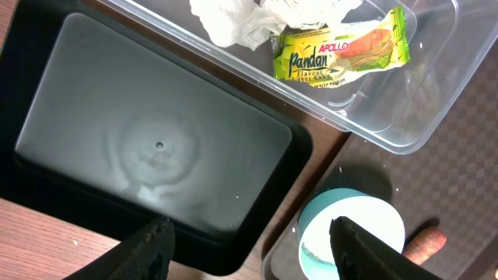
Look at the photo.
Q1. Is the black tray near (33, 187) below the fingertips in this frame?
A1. No.

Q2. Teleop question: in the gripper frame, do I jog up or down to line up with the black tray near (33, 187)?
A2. The gripper should go down.

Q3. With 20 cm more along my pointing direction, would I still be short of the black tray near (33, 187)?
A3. No

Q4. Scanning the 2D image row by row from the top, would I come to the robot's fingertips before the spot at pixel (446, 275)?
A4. Yes.

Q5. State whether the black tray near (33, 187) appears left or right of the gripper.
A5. Left, no doubt.

